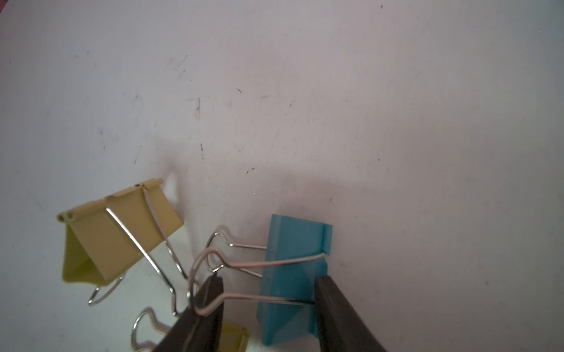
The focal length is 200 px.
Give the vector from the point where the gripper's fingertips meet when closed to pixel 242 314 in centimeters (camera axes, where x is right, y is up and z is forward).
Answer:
(-1.8, -2.1, 1.4)

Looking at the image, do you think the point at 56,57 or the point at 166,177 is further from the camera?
the point at 56,57

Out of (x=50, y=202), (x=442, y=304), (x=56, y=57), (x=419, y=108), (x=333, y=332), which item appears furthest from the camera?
(x=56, y=57)

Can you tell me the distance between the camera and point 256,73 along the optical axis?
0.460ft

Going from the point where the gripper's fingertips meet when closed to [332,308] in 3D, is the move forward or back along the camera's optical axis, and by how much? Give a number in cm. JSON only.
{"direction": "back", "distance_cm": 2.3}

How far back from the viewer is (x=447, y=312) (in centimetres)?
9.3

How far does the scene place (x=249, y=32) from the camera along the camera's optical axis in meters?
0.15

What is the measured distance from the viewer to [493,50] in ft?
0.38

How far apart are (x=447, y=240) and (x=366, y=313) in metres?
0.05

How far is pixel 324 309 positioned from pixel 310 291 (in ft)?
0.04

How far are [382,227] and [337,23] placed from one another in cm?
13.1

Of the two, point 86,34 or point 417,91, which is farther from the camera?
point 86,34

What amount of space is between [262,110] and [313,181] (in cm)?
5.6

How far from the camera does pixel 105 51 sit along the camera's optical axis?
17.4cm

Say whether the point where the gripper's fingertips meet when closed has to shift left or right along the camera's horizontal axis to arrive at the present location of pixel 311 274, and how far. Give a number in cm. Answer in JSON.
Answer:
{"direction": "right", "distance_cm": 1.7}

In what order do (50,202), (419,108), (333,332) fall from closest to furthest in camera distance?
1. (333,332)
2. (419,108)
3. (50,202)

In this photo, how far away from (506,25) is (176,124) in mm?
216

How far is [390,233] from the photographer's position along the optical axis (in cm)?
10.5

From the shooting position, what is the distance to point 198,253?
4.76 inches

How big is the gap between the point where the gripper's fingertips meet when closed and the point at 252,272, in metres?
0.02

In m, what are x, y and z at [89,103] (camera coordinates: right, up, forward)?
(-0.152, 0.055, 0.163)

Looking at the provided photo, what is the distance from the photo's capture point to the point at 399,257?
102 mm

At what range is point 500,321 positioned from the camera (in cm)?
8.9

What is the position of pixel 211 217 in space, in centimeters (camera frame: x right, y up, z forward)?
(-3.9, -2.4, 12.3)

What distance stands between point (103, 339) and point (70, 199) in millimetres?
92

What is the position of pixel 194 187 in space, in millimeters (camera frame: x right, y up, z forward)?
(-52, -7, 129)

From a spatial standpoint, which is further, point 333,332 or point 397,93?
point 397,93
